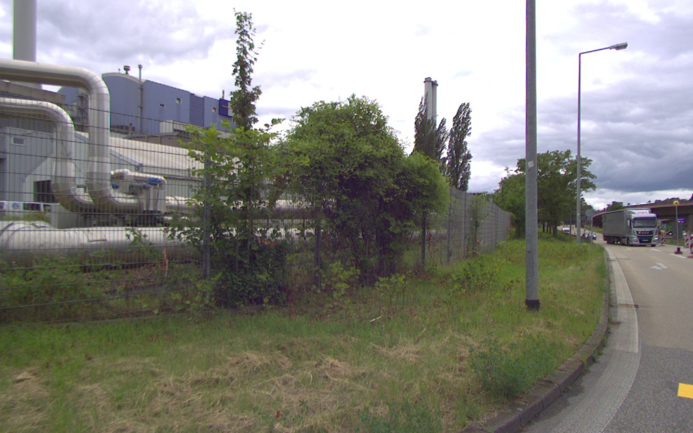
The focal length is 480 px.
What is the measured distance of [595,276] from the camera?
12608 mm

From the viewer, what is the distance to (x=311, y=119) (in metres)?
9.14

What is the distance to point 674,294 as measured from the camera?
37.6 feet

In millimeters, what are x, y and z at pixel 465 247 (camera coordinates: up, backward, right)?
(-1023, -16675, 4103)

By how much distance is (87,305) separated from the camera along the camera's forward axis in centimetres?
549

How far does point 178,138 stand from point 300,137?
3665mm

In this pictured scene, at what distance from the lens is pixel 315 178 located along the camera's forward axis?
798cm

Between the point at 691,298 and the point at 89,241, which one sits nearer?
the point at 89,241

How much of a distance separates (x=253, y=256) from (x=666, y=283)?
1237 cm

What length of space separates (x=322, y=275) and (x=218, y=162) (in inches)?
128

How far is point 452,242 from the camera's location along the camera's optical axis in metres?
15.4

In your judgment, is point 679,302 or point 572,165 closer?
point 679,302

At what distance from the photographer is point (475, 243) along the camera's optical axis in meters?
19.2

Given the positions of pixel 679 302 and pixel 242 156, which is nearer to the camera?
pixel 242 156

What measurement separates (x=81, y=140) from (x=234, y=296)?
2.93m

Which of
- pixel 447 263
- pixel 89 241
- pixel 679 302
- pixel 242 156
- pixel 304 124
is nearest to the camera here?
pixel 242 156

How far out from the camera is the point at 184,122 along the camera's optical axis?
21.0 feet

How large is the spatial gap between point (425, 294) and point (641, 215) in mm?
50940

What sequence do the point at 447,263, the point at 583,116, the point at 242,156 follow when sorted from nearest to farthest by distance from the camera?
1. the point at 242,156
2. the point at 447,263
3. the point at 583,116

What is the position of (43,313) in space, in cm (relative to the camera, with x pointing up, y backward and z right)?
(-107, -535, -348)

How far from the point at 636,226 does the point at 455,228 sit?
4374cm

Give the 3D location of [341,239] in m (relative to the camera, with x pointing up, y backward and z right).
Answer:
(-0.43, -9.15, -0.10)

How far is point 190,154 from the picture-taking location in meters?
6.22
